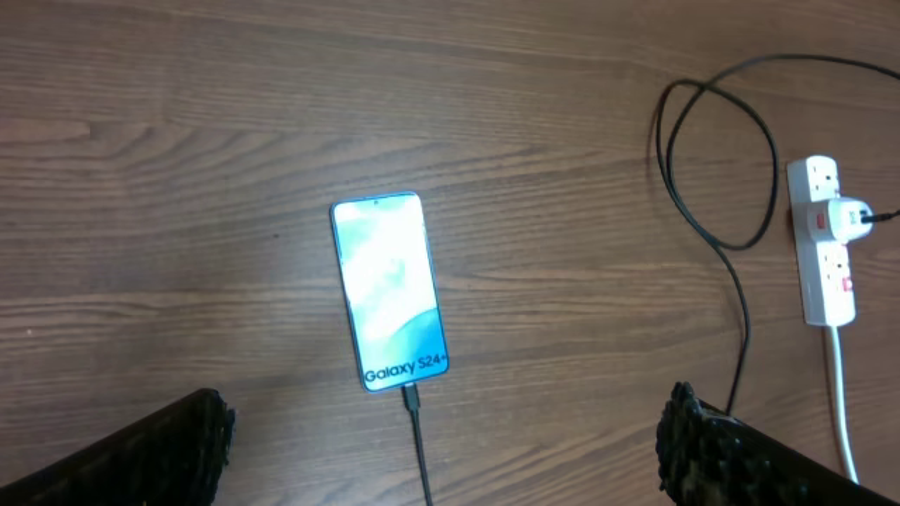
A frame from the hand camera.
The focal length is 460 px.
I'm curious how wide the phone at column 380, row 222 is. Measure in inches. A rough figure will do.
Close to 3 in.
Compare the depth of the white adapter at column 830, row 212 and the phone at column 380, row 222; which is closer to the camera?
It's the phone.
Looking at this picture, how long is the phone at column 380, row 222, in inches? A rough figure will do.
Around 6 in, longest side.
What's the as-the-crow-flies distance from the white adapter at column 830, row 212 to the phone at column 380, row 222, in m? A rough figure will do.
roughly 0.51 m
